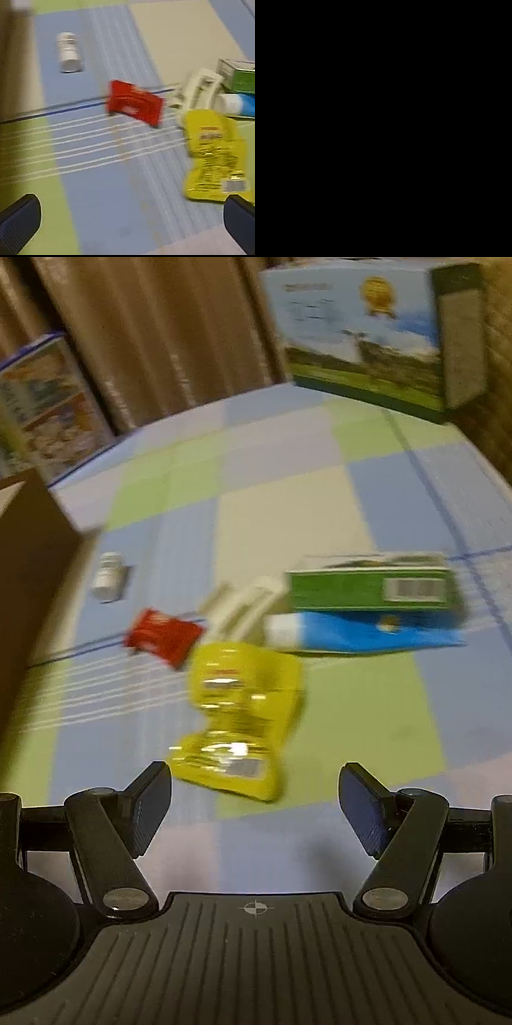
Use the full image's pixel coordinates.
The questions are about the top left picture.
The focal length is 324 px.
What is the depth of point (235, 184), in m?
0.316
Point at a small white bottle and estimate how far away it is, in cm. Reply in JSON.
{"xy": [69, 51], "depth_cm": 36.9}
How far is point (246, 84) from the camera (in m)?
0.367
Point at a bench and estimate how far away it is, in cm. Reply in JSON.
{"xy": [124, 11], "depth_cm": 46.3}
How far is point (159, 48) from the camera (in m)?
0.428
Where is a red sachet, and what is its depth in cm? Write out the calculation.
Position in the image: (135, 104)
Endpoints: (108, 95), (162, 111)
Size in the image = sqrt((162 - 108)^2 + (111 - 95)^2) = 56 px
True size ≈ 6.3 cm
Depth = focal length * true size / size in the image = 324 * 6.3 / 56 = 36.5 cm
